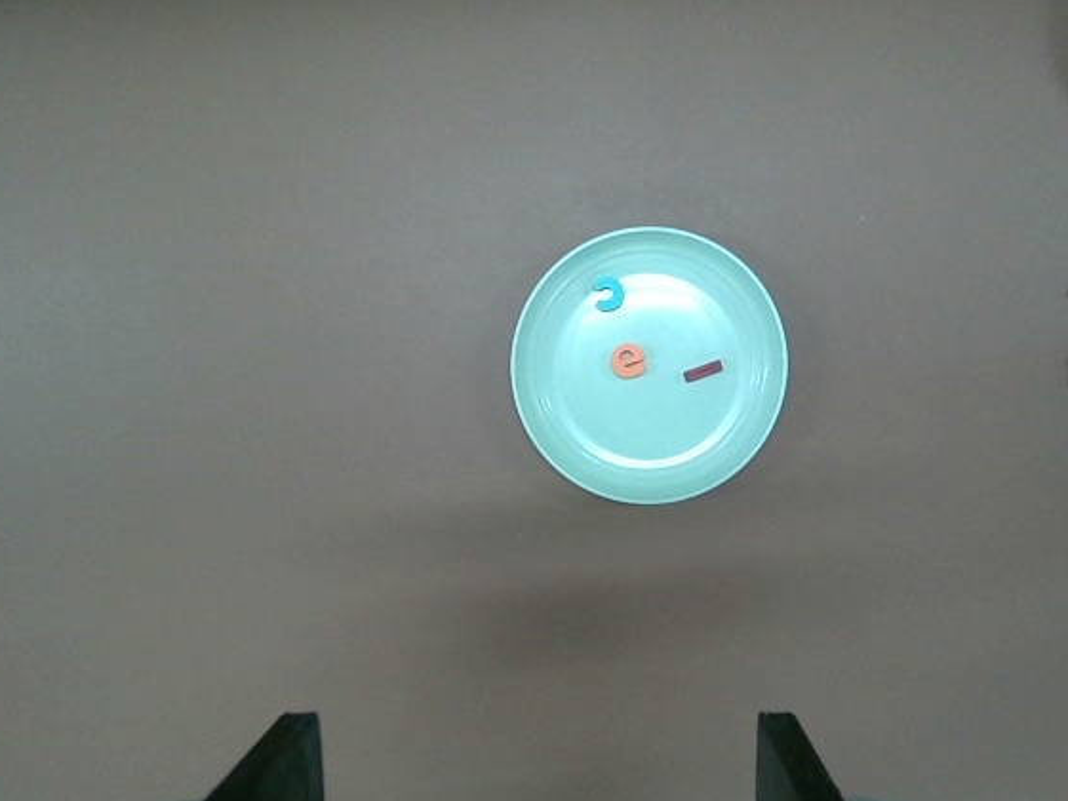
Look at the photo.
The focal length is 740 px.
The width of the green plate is 8 in.
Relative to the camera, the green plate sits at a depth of 22 in.
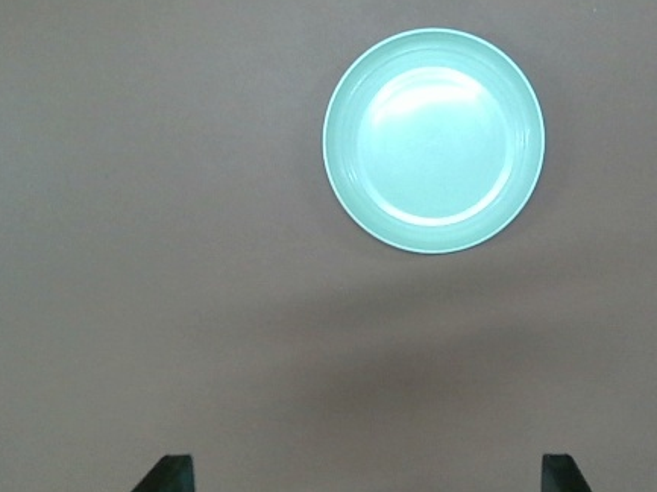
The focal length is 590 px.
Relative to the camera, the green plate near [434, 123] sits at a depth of 21 in.
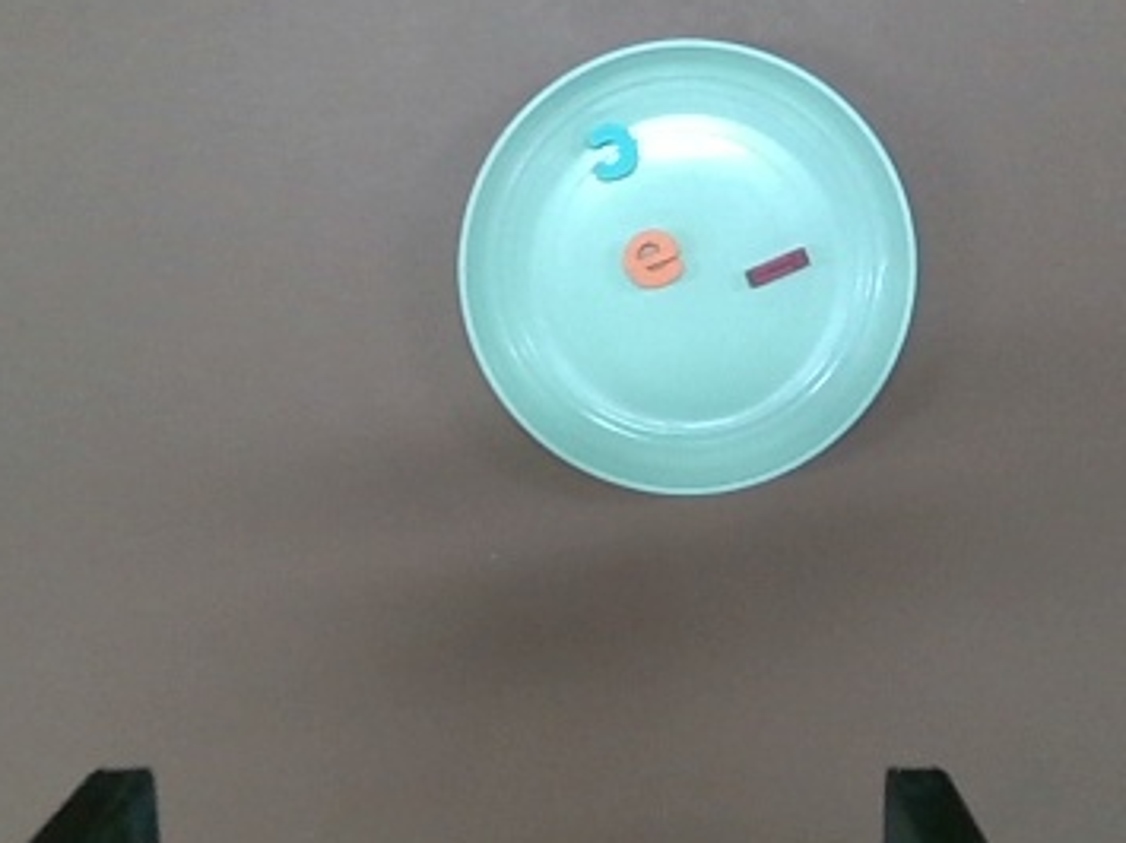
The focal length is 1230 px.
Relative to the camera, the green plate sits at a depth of 22 in.
